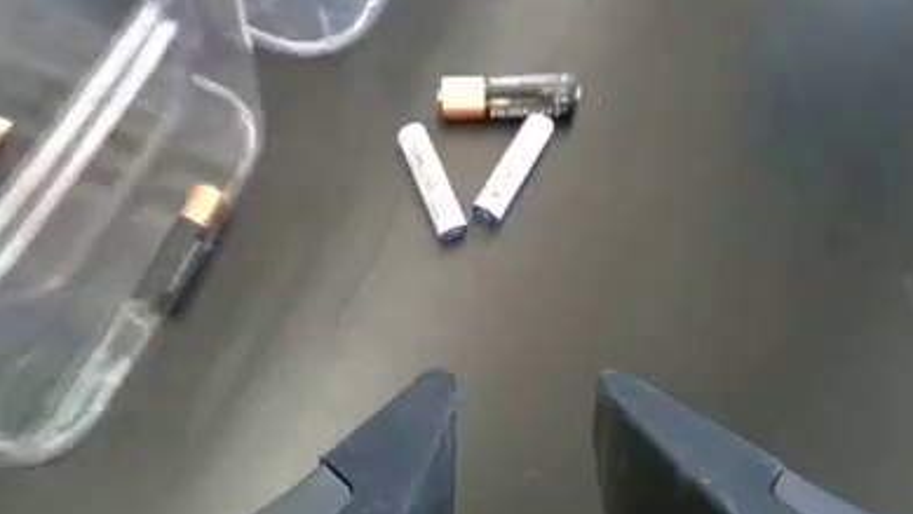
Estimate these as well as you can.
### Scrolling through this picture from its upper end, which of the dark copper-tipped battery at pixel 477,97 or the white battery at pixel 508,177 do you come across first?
The dark copper-tipped battery.

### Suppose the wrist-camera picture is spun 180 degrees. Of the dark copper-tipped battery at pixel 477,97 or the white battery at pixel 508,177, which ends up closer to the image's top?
The white battery.

